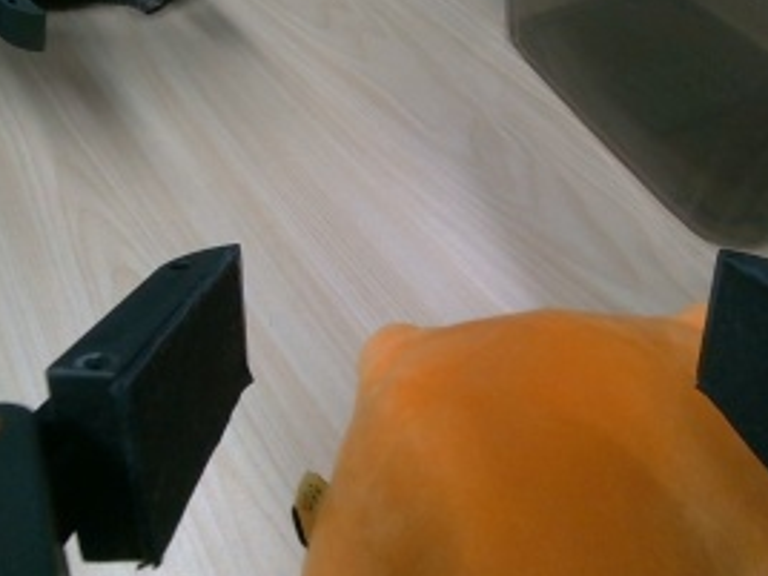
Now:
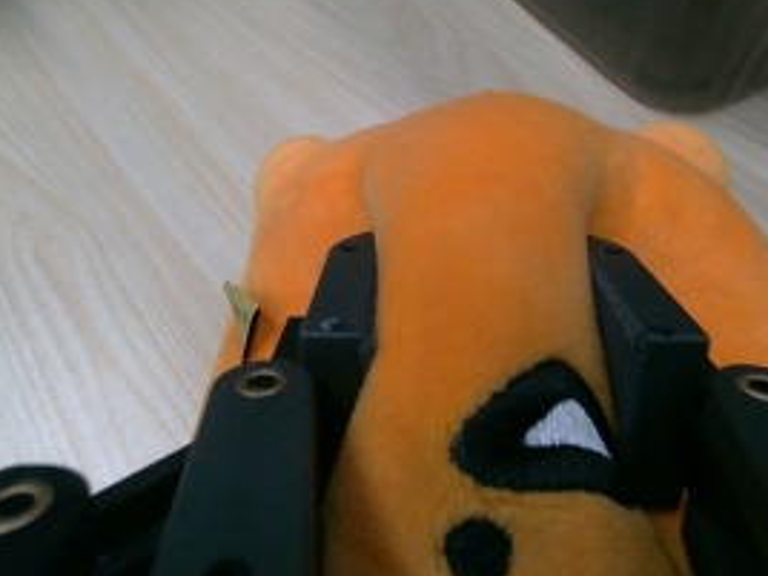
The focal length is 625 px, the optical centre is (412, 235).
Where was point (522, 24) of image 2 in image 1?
[588, 146]
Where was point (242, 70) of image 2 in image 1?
[334, 186]
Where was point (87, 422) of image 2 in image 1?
[218, 531]
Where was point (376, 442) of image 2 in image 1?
out of view
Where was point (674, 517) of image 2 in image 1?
out of view
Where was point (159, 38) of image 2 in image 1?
[259, 150]
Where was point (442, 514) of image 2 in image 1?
out of view
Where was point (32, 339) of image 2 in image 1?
hidden
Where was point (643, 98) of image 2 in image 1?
[700, 232]
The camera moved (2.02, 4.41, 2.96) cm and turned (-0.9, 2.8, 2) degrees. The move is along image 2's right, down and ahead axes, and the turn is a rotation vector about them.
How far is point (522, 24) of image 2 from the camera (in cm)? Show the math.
Same point in image 1: (588, 146)
Lens distortion: small
Without the rotation = (588, 146) rotated by (0.9, -2.8, -2) degrees = (553, 132)
Disparity in y = 132 - 24 = 108 px
Pixels from centre = 132 - 235 = -103 px
Depth = (focal length * move down - pixels from centre * move ahead) / disparity = (625 * 4.41 - (-103) * 2.96) / 108 = (2756.25 - (-304.88)) / 108 = 3061.13 / 108 = 28.3 cm
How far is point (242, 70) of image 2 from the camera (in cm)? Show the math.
Same point in image 1: (334, 186)
Lens distortion: small
Without the rotation = (334, 186) rotated by (0.9, -2.8, -2) degrees = (301, 179)
Disparity in y = 179 - 70 = 109 px
Pixels from centre = 179 - 235 = -56 px
Depth = (focal length * move down - pixels from centre * move ahead) / disparity = (625 * 4.41 - (-56) * 2.96) / 109 = (2756.25 - (-165.76)) / 109 = 2922.01 / 109 = 26.8 cm
